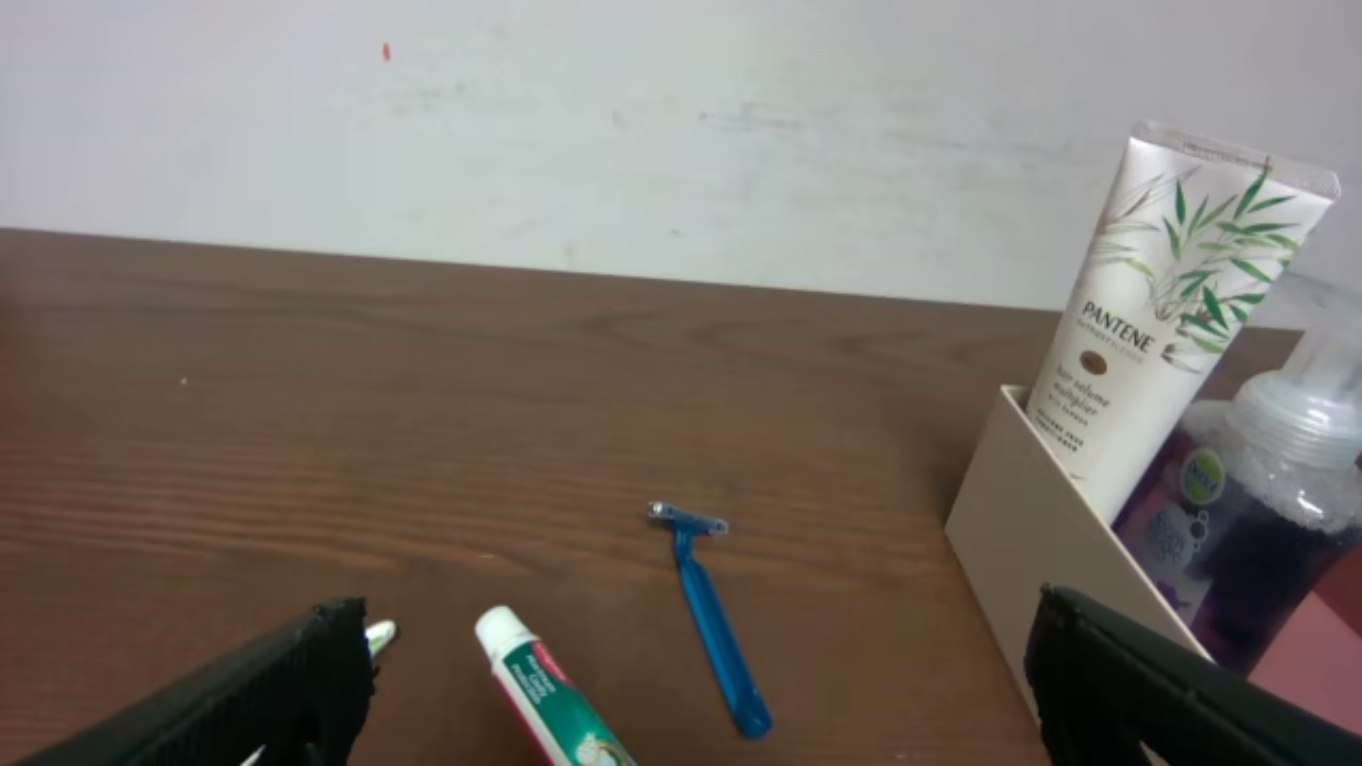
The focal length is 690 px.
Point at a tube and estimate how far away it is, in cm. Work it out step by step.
Pixel: (1214, 211)
Edge pixels: (1044, 439), (1245, 149)
Apparent span = sqrt((1245 - 1044)^2 + (439 - 149)^2) = 353 px
Real span ≈ 12.5 cm
Distance from the camera = focal length * real span / apparent span = 690 * 12.5 / 353 = 24.4 cm
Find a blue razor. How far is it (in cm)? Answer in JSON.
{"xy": [688, 524], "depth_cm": 35.2}
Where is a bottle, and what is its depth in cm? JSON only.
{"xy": [1237, 522], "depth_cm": 25.6}
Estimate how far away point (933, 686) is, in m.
0.29
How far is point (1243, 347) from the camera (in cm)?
61.3
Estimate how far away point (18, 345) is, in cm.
43.8
